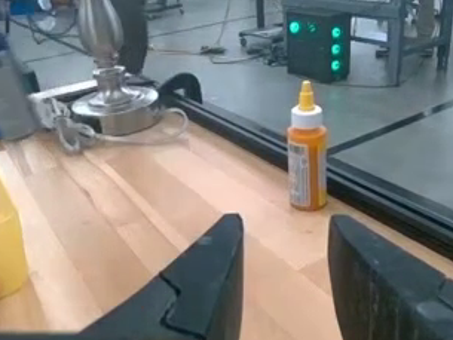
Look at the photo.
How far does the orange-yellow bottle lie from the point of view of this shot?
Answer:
0.427 m.
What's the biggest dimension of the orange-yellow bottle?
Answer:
0.122 m.
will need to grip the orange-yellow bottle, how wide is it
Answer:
0.034 m.
